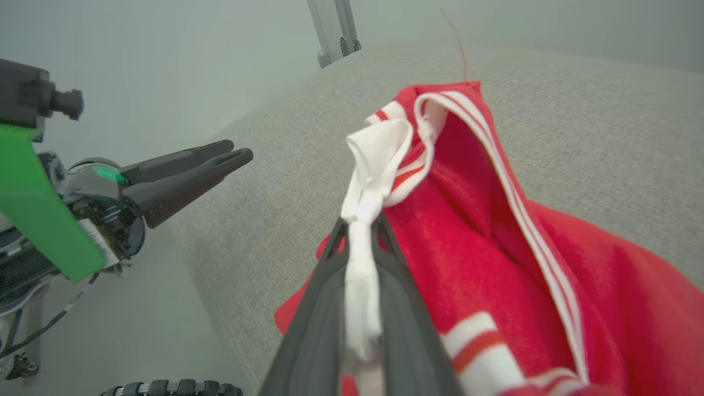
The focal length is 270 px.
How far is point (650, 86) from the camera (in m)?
0.256
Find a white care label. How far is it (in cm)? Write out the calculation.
Location: (89, 227)
Opposite edges: (86, 219), (111, 265)
Apparent size = √((111 - 86)² + (265 - 219)²) = 52 px
Physical size ≈ 3.1 cm
Distance from the camera = focal length × physical size / apparent size = 270 × 3.1 / 52 = 16.1 cm
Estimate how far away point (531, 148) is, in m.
0.231
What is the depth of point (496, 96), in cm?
30.7
